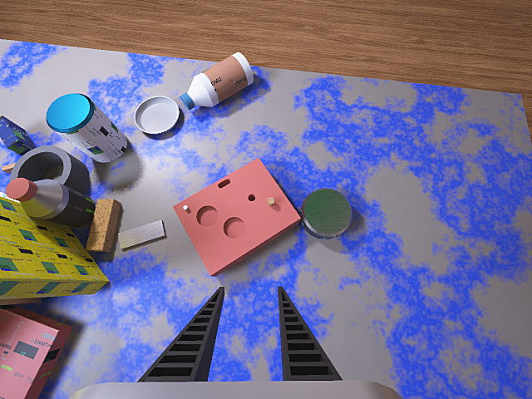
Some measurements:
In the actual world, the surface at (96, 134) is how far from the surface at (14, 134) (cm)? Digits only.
17.7
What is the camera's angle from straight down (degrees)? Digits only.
18
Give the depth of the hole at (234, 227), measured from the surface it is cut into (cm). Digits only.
0.8
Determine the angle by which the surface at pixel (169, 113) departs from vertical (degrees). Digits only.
90
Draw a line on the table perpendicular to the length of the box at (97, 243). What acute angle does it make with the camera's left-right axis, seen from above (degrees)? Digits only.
2
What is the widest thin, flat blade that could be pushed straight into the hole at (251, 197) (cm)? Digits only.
1.2
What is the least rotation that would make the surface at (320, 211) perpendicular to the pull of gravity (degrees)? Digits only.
0
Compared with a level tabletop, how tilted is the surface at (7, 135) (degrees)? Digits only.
1
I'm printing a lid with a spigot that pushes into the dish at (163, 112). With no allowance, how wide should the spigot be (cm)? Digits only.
8.4
